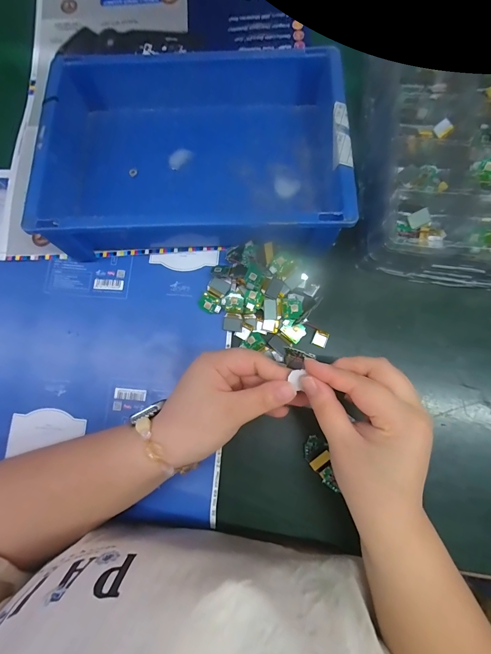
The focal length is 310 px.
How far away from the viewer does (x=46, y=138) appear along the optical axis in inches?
12.01

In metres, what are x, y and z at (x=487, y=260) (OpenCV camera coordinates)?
(0.226, -0.062, 0.287)

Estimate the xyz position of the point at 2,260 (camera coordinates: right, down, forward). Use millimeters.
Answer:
(-270, -74, 340)

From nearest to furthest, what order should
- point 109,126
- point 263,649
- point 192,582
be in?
point 263,649, point 192,582, point 109,126

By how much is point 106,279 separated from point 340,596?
34.9 cm

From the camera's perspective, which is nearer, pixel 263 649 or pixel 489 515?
pixel 263 649

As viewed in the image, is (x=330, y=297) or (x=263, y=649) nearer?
(x=263, y=649)

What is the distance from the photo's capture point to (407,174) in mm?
308

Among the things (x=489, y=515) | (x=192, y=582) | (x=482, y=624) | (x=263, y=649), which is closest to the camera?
(x=263, y=649)

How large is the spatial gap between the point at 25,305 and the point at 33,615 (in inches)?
10.80

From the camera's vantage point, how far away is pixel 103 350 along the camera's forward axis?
32.5 centimetres

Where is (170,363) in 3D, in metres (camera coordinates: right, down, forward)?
(-0.077, 0.038, 0.318)

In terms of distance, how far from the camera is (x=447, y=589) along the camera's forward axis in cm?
21.1

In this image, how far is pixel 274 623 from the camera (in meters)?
0.178

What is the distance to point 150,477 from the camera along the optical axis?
23.7 cm

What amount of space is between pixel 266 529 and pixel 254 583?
0.103 meters

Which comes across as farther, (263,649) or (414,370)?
(414,370)

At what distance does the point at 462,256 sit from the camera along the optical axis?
28.7 centimetres

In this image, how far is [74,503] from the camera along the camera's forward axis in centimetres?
23.2

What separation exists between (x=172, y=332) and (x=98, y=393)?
0.324 feet

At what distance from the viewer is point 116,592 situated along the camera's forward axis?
17.7 cm

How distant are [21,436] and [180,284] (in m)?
0.222

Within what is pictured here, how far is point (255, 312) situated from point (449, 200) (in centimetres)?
21.8
